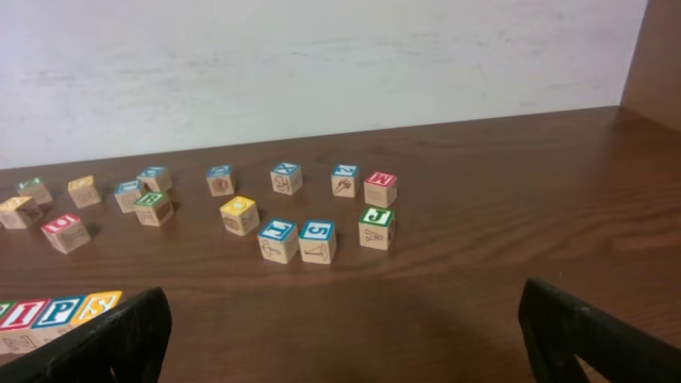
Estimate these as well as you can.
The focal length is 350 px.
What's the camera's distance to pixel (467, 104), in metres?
~0.619m
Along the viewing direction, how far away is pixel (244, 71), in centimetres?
~55.9cm
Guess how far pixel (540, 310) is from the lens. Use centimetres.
~8.6cm
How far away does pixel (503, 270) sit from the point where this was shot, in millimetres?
~317mm
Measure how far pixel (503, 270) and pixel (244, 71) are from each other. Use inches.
~18.6in
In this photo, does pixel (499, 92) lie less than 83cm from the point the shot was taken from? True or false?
true
